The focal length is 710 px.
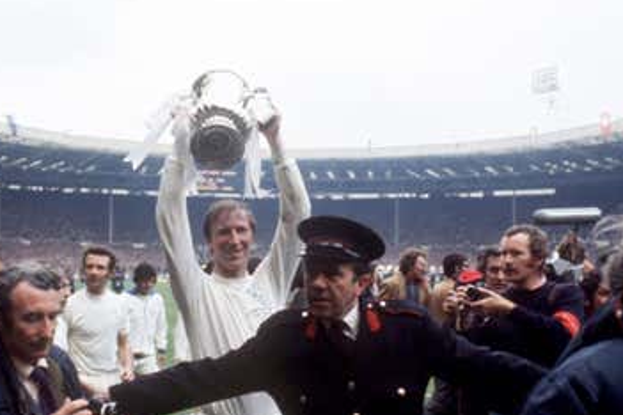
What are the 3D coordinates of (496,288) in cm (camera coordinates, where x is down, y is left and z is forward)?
(75, -168, 667)

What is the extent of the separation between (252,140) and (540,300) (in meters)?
2.75

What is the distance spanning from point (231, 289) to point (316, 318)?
1092 mm

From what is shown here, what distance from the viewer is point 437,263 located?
53834 millimetres

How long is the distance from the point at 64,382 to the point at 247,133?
131 cm

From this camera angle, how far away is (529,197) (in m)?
53.6

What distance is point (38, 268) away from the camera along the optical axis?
108 inches

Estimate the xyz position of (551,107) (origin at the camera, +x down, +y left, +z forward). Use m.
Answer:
(-8.09, -19.45, 60.72)

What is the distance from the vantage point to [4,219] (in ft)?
168

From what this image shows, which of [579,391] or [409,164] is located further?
[409,164]

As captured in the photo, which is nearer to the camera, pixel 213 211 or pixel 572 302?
pixel 213 211

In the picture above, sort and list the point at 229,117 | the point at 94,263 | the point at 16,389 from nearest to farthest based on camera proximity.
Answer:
the point at 16,389 < the point at 229,117 < the point at 94,263

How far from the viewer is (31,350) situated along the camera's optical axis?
2.52m

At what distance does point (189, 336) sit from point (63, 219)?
53940mm

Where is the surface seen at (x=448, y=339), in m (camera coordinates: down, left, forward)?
(0.53, -0.54, 2.85)

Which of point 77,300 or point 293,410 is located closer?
point 293,410

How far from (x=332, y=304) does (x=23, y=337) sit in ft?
3.77

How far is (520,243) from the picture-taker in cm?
516

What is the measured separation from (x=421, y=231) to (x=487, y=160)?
1029 centimetres

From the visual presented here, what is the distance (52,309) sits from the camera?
2.55 metres

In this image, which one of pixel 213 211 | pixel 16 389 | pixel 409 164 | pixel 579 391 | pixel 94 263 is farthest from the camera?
pixel 409 164

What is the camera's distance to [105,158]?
160 ft

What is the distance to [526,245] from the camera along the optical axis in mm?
5150
